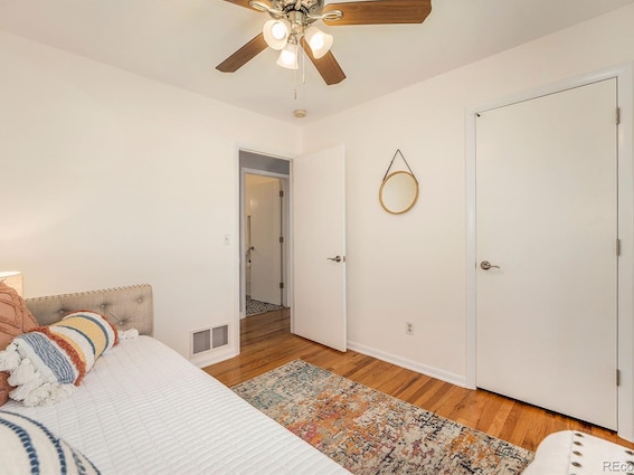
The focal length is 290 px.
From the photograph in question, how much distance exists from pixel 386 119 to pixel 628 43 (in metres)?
1.53

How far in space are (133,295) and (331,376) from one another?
163 centimetres

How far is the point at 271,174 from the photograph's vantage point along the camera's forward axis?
4.43 meters

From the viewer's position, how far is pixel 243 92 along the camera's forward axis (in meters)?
2.57

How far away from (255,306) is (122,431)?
3836 mm

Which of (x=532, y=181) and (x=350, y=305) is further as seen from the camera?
(x=350, y=305)

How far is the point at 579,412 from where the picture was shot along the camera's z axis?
179 cm

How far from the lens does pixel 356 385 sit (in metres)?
2.26

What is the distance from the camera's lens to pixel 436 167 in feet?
7.76

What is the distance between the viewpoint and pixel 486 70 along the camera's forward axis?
2.11 meters

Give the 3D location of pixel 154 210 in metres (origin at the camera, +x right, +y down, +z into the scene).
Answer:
(-1.32, -0.22, 2.35)

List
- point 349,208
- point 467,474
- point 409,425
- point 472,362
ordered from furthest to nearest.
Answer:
point 349,208
point 472,362
point 409,425
point 467,474

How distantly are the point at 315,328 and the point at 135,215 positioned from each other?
2030mm

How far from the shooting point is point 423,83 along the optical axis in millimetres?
2424

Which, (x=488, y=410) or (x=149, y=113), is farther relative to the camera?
(x=149, y=113)

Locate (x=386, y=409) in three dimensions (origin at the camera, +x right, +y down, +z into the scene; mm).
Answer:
(466, 1156, 1941)

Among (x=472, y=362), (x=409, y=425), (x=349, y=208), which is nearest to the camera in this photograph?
(x=409, y=425)

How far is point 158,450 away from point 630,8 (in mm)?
3037

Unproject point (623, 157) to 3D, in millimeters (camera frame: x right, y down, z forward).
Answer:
(1734, -457, 1634)

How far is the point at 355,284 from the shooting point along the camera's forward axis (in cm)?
296

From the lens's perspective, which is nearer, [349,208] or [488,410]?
[488,410]

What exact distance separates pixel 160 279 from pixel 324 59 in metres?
2.04

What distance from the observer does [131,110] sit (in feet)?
7.32
